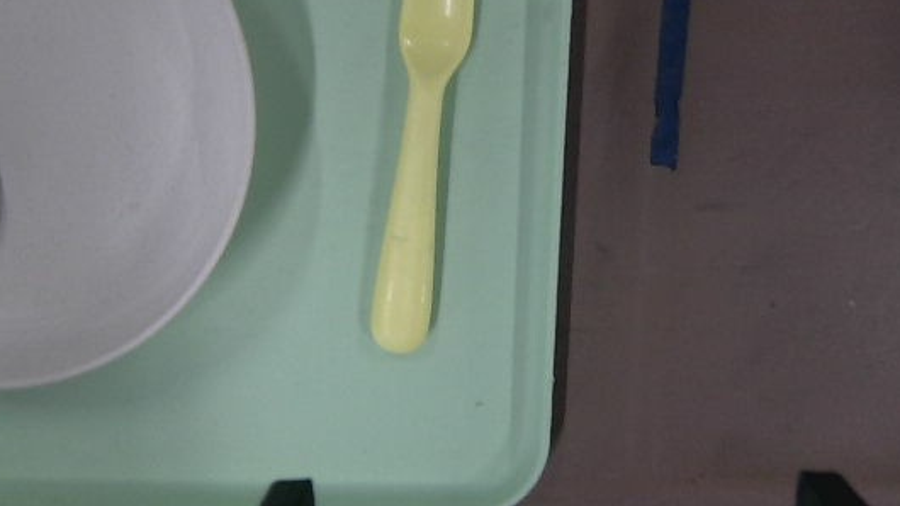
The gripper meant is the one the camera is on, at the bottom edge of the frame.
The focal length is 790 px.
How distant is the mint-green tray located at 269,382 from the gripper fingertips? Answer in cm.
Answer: The gap is 17.6 cm.
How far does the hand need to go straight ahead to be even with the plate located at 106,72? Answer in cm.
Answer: That'd be 12.8 cm.
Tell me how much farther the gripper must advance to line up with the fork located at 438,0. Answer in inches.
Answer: It's 5.1 in.
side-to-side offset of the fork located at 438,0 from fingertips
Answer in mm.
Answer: 32 mm to the left to line up with the fork located at 438,0.
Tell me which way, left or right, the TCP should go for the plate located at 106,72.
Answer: Left, no doubt.
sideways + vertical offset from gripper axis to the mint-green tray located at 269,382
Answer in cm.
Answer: In the tool frame, pointing the fingers straight at the mint-green tray located at 269,382 calls for a shift of 10.0 cm to the left and 2.4 cm down.
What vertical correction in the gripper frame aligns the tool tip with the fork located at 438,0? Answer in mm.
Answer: The up/down move of the end effector in its own frame that lines it up with the fork located at 438,0 is 119 mm up.
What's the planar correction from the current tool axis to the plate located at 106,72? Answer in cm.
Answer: The sideways and vertical offset from the gripper's axis to the plate located at 106,72 is 15.0 cm to the left and 9.4 cm up.
